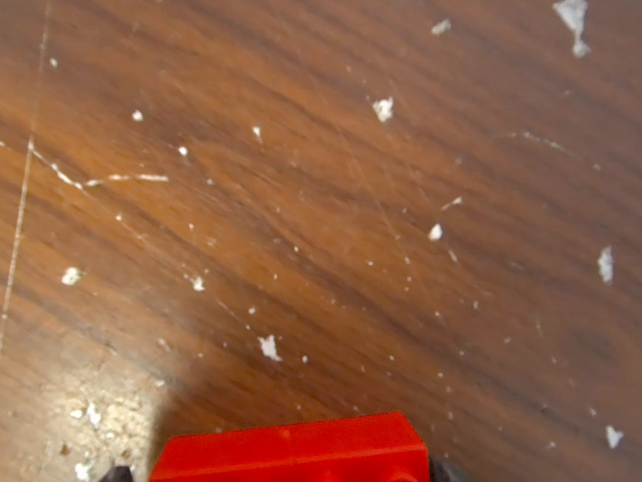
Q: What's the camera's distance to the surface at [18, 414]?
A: 9.0 cm
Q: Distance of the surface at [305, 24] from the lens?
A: 10.4 cm
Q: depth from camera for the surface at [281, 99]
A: 10.2 cm
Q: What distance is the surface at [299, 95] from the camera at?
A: 10.3 cm
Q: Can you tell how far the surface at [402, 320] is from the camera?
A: 10.5 cm
